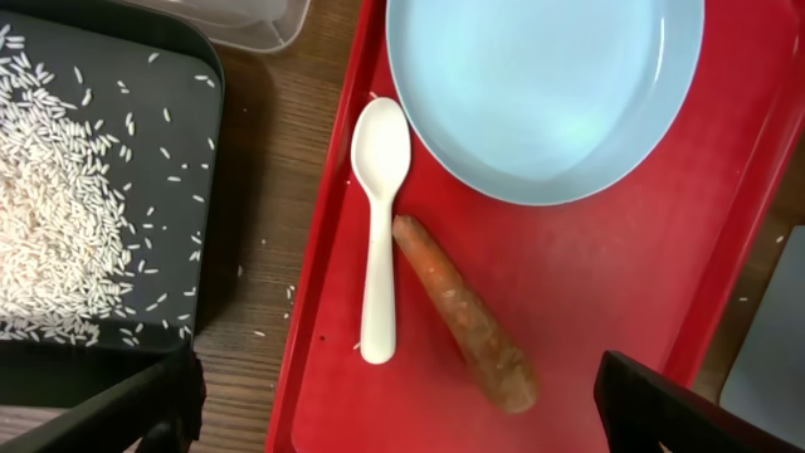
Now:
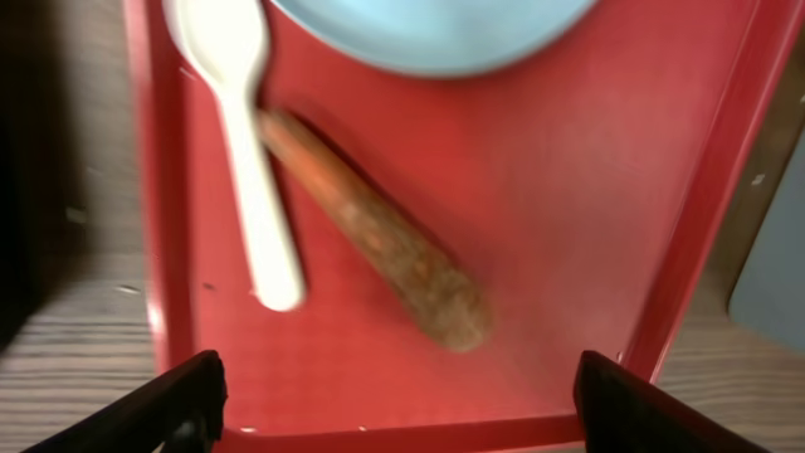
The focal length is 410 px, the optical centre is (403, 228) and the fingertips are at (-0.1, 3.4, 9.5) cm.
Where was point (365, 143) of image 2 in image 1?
[460, 243]
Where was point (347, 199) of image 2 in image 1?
[450, 285]
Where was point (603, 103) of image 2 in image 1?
[631, 234]
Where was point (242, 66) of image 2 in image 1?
[393, 184]
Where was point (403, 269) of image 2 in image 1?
[480, 342]
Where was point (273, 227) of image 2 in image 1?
[387, 299]
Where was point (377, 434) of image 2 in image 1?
out of view
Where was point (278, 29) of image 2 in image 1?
[416, 159]
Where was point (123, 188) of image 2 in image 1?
[279, 256]
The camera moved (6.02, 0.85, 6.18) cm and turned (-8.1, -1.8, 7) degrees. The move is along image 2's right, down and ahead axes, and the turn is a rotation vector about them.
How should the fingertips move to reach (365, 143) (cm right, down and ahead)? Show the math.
Same point in image 1: (460, 243)
Lens distortion: small
Corrected for the turn = (460, 243) rotated by (8.1, 1.8, -7) degrees = (471, 177)
Shift in x = 471 − 365 = 106 px
Pixels from centre = 471 − 403 = 68 px
Depth = (focal length × move right − pixels from centre × move ahead) / shift = (410 × 6.02 − 68 × 6.18) / 106 = (2468.2 − 420.24) / 106 = 2047.96 / 106 = 19.3 cm
Right of the camera = (x − centre x) × depth / focal length = (365 − 403) × 19.3 / 410 = -1.8 cm
Down from the camera = (y − centre y) × depth / focal length = (143 − 228) × 19.3 / 410 = -4.0 cm
From the fingertips = (right, down, depth) − fingertips = (-1.8, -4.0, 19.3) − (-0.1, 3.4, 9.5) = (-1.7, -7.4, 9.8) cm
Would the fingertips close on that exact spot? no
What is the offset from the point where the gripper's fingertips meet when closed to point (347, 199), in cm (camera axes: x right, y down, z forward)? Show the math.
Same point in image 1: (450, 285)
Lens distortion: small
Corrected for the turn = (450, 285) rotated by (8.1, 1.8, -7) degrees = (466, 220)
Shift in x = 466 − 347 = 119 px
Pixels from centre = 466 − 403 = 63 px
Depth = (focal length × move right − pixels from centre × move ahead) / shift = (410 × 6.02 − 63 × 6.18) / 119 = (2468.2 − 389.34) / 119 = 2078.86 / 119 = 17.5 cm
Right of the camera = (x − centre x) × depth / focal length = (347 − 403) × 17.5 / 410 = -2.4 cm
Down from the camera = (y − centre y) × depth / focal length = (199 − 228) × 17.5 / 410 = -1.2 cm
From the fingertips = (right, down, depth) − fingertips = (-2.4, -1.2, 17.5) − (-0.1, 3.4, 9.5) = (-2.3, -4.6, 8.0) cm
Would the fingertips close on that exact spot? no
